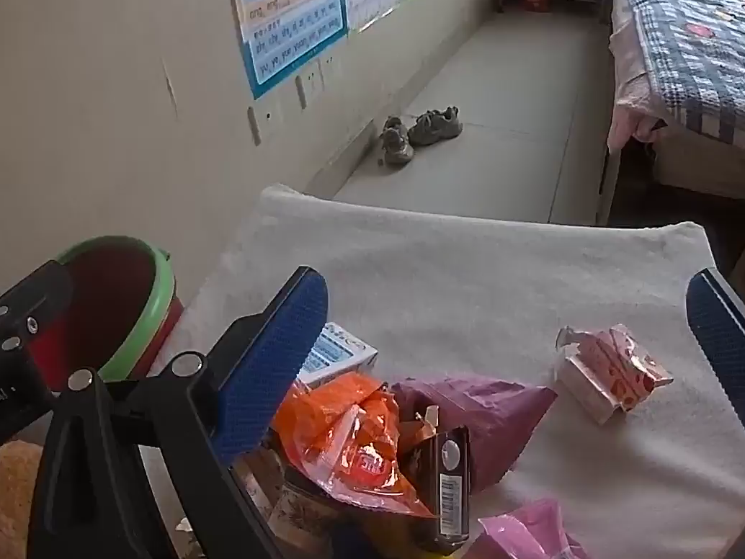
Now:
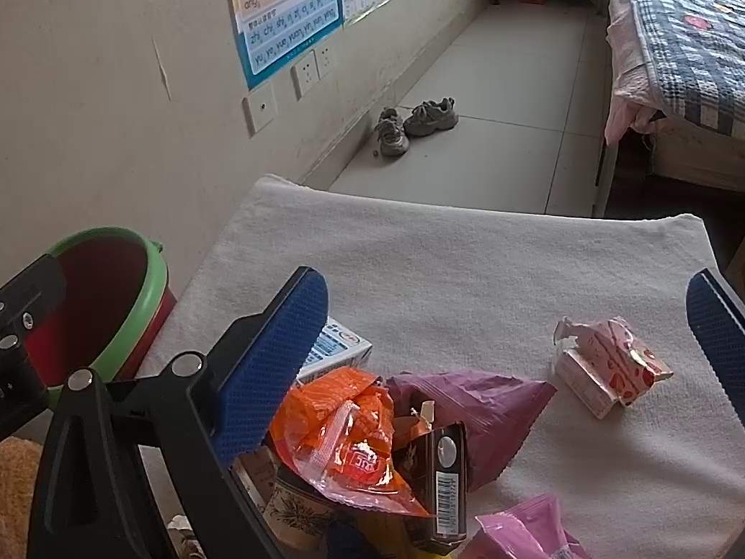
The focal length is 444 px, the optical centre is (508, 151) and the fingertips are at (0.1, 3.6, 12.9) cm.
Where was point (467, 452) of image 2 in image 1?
[470, 455]
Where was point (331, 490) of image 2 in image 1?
[339, 491]
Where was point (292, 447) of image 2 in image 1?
[301, 450]
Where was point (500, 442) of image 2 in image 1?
[502, 446]
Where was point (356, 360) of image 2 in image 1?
[362, 366]
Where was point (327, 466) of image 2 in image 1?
[334, 468]
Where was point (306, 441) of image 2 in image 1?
[314, 444]
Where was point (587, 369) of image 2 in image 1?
[589, 375]
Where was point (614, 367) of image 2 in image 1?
[615, 373]
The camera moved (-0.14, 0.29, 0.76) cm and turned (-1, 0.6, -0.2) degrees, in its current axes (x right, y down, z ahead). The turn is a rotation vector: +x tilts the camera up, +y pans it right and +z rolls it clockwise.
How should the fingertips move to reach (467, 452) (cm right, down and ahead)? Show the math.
In image 1: (470, 455)
Lens distortion: too large to triangulate
Depth by eye ≈ 19.2 cm
Right of the camera ≈ -2.1 cm
Down from the camera ≈ 15.7 cm
Offset = (right, down, depth) - fingertips = (-2.1, 15.7, 19.2) - (0.1, 3.6, 12.9) = (-2.2, 12.1, 6.3) cm
Between the fingers? no
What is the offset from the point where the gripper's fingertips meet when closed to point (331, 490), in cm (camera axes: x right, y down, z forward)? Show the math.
In image 1: (339, 491)
Lens distortion: too large to triangulate
Depth by eye ≈ 14.1 cm
Right of the camera ≈ -7.8 cm
Down from the camera ≈ 14.9 cm
Offset = (right, down, depth) - fingertips = (-7.8, 14.9, 14.1) - (0.1, 3.6, 12.9) = (-7.9, 11.3, 1.2) cm
Between the fingers? no
